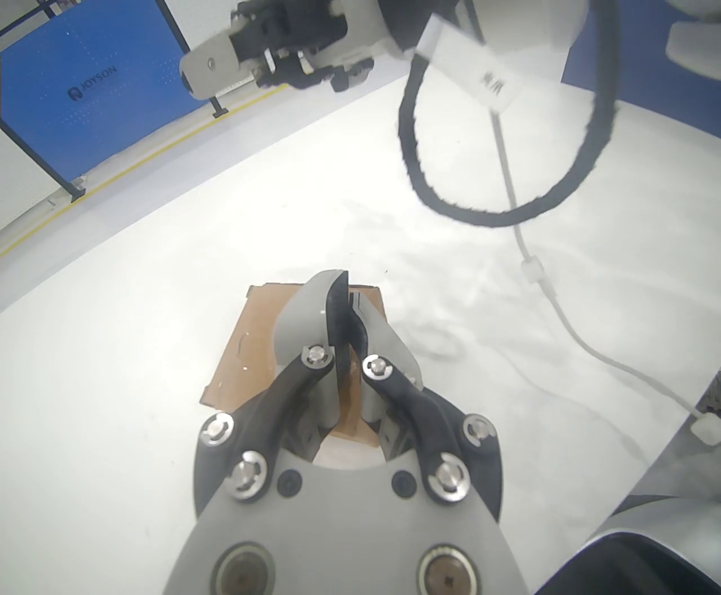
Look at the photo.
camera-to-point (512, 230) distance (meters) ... 0.262
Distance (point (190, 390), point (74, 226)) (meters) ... 2.842
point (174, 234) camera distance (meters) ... 0.389
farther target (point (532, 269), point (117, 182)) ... point (117, 182)
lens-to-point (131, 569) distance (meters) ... 0.172
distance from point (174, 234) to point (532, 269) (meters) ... 0.452
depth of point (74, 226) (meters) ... 2.048
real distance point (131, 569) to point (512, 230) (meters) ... 0.423
